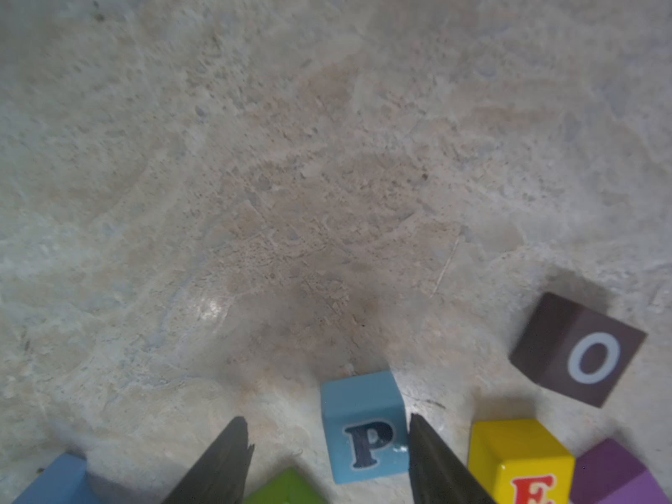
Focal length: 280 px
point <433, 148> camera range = 95 mm.
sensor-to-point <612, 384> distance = 98 mm.
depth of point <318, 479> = 114 mm.
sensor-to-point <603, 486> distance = 109 mm.
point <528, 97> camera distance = 94 mm.
